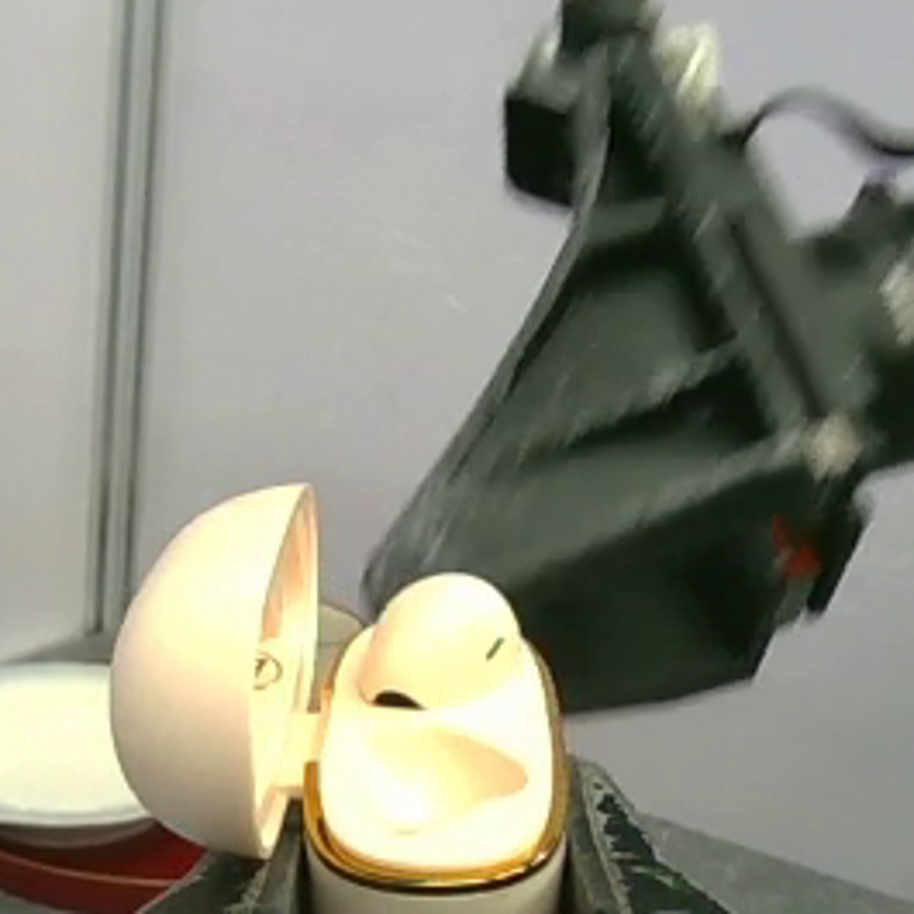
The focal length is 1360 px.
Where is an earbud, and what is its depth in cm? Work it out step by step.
Location: (446, 643)
Edge pixels: (370, 641), (519, 641)
Apparent span = 519 − 370 = 149 px
Real span ≈ 1.4 cm
Depth = focal length × real span / apparent span = 1360 × 1.4 / 149 = 12.8 cm
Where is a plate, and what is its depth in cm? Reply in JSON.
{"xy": [8, 753], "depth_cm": 77.8}
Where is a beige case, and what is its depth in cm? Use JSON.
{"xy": [436, 798], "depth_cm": 11.4}
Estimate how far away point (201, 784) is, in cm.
10.7
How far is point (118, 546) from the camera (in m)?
1.062
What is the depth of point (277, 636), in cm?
11.7
